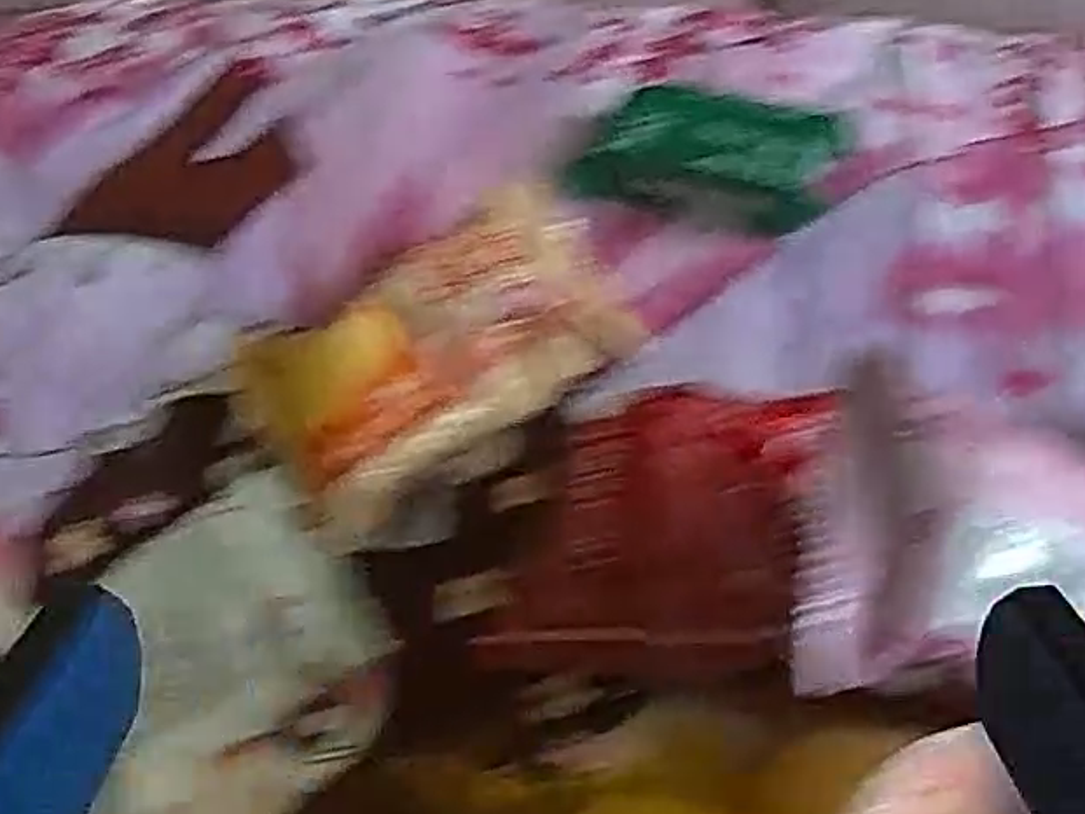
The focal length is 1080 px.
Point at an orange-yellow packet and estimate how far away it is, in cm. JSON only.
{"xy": [451, 371], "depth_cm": 25.8}
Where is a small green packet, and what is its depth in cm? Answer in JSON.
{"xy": [706, 154], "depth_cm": 31.0}
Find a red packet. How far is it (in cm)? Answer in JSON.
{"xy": [659, 547], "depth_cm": 19.6}
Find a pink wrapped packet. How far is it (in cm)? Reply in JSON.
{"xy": [925, 547], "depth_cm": 16.4}
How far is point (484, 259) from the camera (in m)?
0.265
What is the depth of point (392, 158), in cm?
34.6
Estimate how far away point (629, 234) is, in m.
0.321
